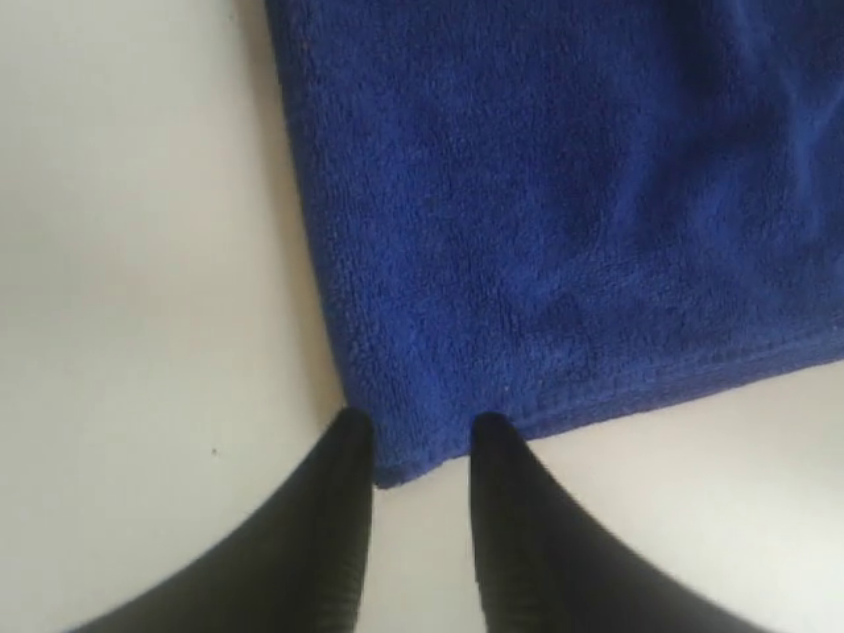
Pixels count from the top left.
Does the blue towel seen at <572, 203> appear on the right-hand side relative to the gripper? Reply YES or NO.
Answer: YES.
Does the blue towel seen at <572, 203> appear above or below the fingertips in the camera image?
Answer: Above.
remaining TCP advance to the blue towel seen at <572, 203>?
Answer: 0.077 metres forward.
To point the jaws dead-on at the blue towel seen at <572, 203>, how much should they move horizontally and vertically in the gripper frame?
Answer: 0.044 metres right, then 0.030 metres up.
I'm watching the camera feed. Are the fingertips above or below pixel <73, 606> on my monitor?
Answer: Above.
